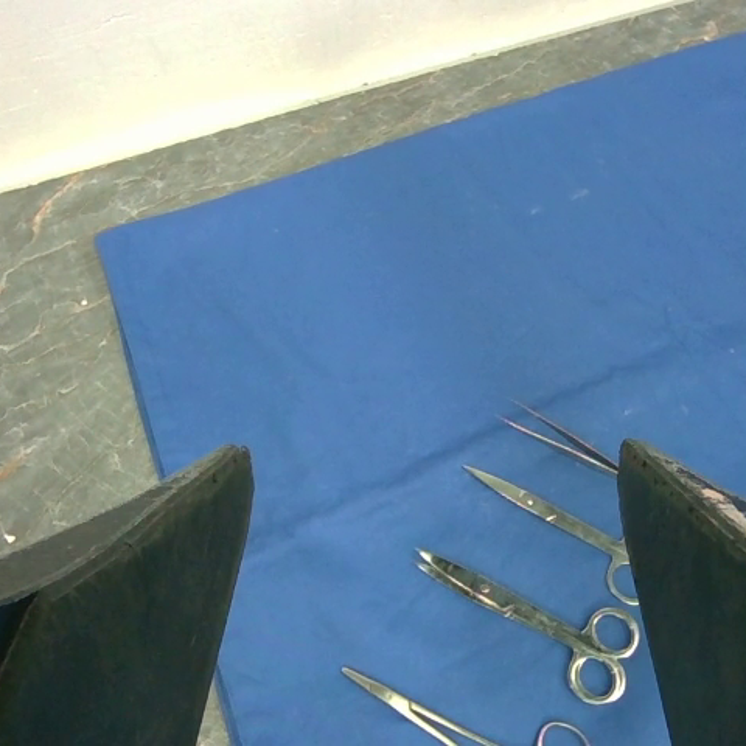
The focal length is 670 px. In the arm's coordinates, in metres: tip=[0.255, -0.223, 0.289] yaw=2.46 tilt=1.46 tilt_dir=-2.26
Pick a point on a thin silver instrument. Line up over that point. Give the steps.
Thin silver instrument: pixel (524, 498)
Spot straight below the gripper: (436, 672)
Gap right in the image: about 0.056 m
Gap up in the image: about 0.101 m
Image right, in the arm's axes = (cos(yaw), sin(yaw)) = (cos(2.46), sin(2.46)) = (-0.777, 0.630)
Image up, in the arm's axes = (-sin(yaw), cos(yaw)) = (-0.630, -0.777)
Move = gap right * image right + gap up * image up = 0.056 * (-0.777, 0.630) + 0.101 * (-0.630, -0.777) = (-0.107, -0.043) m
Goal = tip + move = (0.255, -0.223) + (-0.107, -0.043) = (0.148, -0.266) m
Length of the move = sqrt((-0.107)^2 + (-0.043)^2) = 0.115 m
Already lined up (within 0.02 m)? 0.115 >= 0.02, so no
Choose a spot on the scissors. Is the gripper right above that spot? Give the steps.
Scissors: pixel (446, 571)
Spot straight below the gripper: (436, 672)
Gap right in the image: about 0.006 m
Gap up in the image: about 0.056 m
Image right, in the arm's axes = (cos(yaw), sin(yaw)) = (cos(2.46), sin(2.46)) = (-0.777, 0.630)
Image up, in the arm's axes = (-sin(yaw), cos(yaw)) = (-0.630, -0.777)
Move = gap right * image right + gap up * image up = 0.006 * (-0.777, 0.630) + 0.056 * (-0.630, -0.777) = (-0.040, -0.040) m
Goal = tip + move = (0.255, -0.223) + (-0.040, -0.040) = (0.215, -0.263) m
Length of the move = sqrt((-0.040)^2 + (-0.040)^2) = 0.057 m
Lined up (within 0.02 m)? 0.057 >= 0.02, so no
